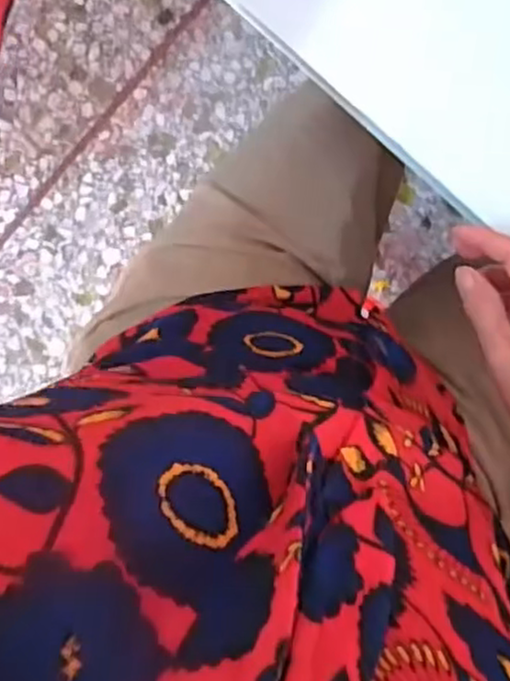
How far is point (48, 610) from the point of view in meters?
0.218

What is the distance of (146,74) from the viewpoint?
1061 mm

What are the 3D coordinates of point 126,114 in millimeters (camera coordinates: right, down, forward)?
(-198, -351, 1074)

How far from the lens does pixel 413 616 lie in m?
0.299

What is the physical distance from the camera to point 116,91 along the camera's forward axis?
1069mm

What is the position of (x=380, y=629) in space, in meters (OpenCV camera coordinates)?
(0.048, 0.107, 0.286)

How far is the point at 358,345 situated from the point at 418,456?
0.117 meters

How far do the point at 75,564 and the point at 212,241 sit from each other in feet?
1.162

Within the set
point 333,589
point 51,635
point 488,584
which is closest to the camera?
point 51,635

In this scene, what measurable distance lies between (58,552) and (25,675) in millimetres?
34

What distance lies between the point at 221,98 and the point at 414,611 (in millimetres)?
907

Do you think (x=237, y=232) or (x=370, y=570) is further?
(x=237, y=232)

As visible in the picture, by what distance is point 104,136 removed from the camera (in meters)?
1.085

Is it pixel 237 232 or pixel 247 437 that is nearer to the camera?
pixel 247 437

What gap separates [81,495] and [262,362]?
0.210 metres

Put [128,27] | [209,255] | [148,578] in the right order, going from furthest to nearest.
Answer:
[128,27] > [209,255] > [148,578]

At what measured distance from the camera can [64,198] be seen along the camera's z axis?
1102mm

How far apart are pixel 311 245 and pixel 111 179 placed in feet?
1.995

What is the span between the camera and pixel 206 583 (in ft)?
0.847

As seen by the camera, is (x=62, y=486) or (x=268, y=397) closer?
(x=62, y=486)

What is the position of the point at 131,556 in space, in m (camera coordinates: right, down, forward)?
(-0.040, 0.068, 0.246)

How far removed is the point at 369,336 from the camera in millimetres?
504

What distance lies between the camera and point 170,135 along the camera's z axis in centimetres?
107.3
